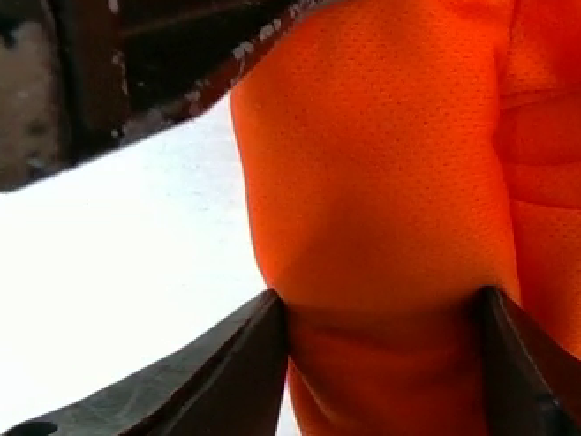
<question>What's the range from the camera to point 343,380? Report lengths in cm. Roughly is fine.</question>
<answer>14</answer>
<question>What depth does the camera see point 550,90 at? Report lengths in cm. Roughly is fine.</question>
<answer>13</answer>
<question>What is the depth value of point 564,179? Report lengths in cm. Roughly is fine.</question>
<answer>13</answer>
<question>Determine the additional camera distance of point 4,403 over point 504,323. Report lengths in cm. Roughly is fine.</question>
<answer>9</answer>
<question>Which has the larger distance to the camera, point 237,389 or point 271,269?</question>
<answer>point 271,269</answer>
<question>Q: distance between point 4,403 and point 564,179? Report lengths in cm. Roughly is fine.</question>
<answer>16</answer>
